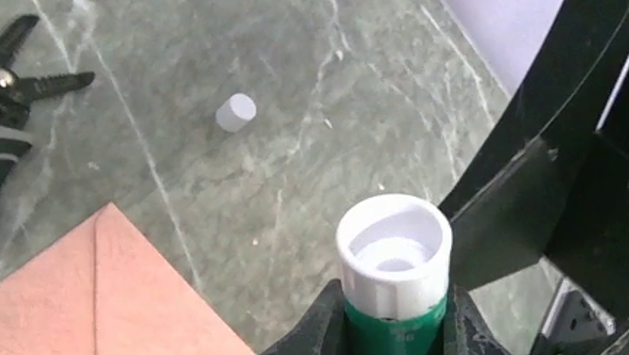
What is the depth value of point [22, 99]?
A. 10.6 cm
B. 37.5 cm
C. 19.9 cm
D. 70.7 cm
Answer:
B. 37.5 cm
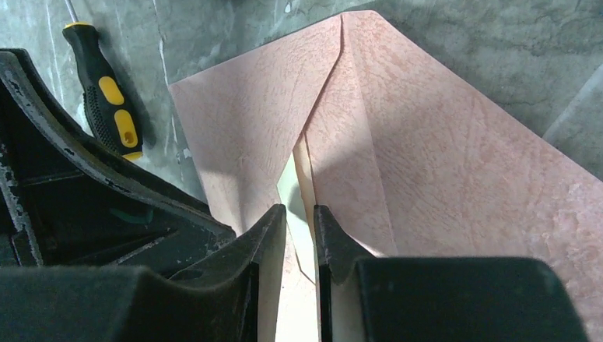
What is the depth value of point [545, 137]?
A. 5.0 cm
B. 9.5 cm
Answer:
B. 9.5 cm
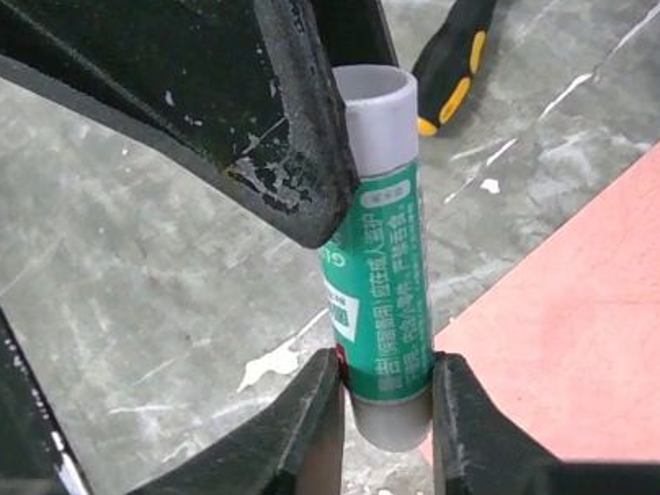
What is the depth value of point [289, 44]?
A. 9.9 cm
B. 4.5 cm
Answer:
A. 9.9 cm
